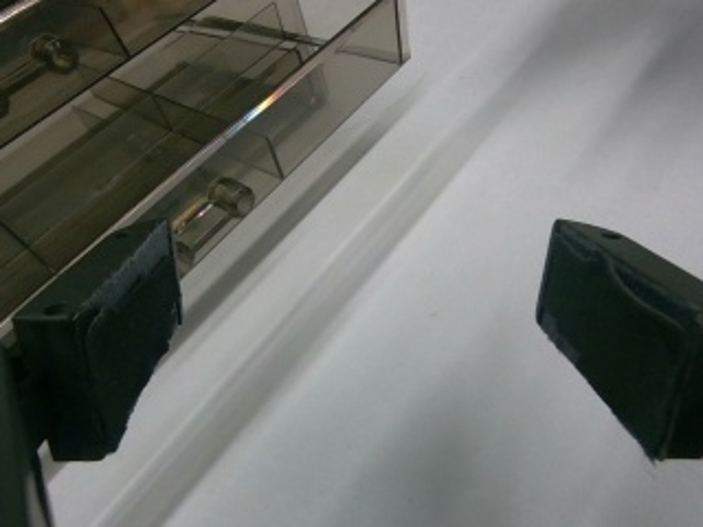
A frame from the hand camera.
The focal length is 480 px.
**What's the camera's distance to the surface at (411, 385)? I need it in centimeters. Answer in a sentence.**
The surface at (411, 385) is at a depth of 14.3 cm.

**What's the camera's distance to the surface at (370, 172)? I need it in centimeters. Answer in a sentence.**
The surface at (370, 172) is at a depth of 21.0 cm.

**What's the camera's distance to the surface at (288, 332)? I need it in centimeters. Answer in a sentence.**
The surface at (288, 332) is at a depth of 16.5 cm.

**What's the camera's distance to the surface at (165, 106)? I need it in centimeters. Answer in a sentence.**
The surface at (165, 106) is at a depth of 18.4 cm.

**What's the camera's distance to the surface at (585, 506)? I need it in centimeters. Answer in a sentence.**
The surface at (585, 506) is at a depth of 11.4 cm.

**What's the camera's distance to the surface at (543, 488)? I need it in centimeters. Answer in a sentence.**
The surface at (543, 488) is at a depth of 11.8 cm.

